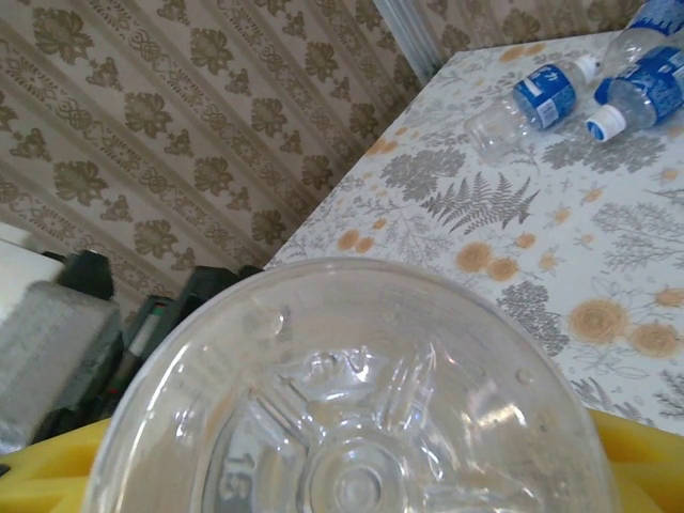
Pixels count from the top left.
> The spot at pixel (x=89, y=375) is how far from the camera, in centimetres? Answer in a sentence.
Relative to the camera, the spot at pixel (x=89, y=375) sits at a depth of 13.1 cm.
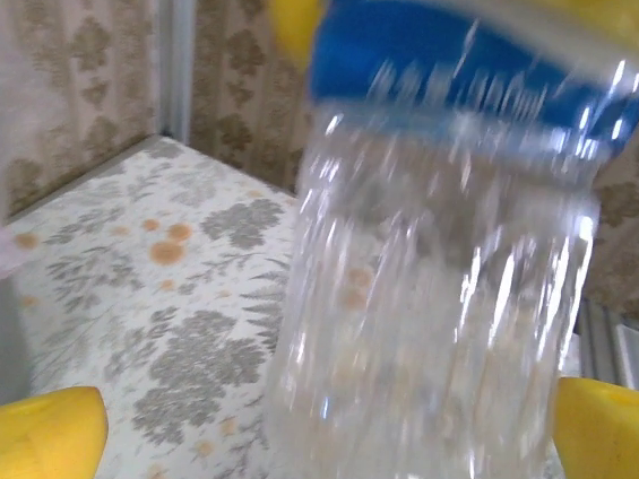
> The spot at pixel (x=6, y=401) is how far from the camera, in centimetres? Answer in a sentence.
Relative to the camera, the spot at pixel (x=6, y=401) sits at a depth of 34.4 cm.
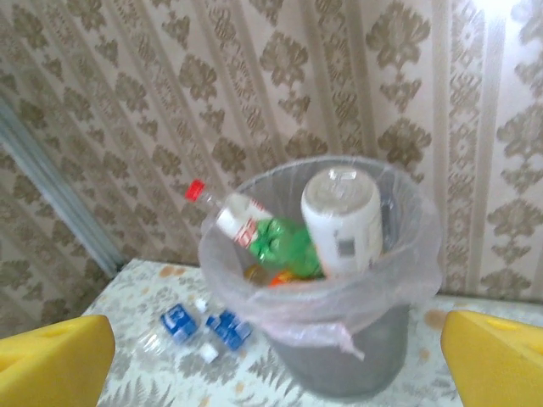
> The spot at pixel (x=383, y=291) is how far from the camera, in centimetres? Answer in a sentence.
Relative to the camera, the spot at pixel (x=383, y=291) sits at a depth of 29.9 cm.
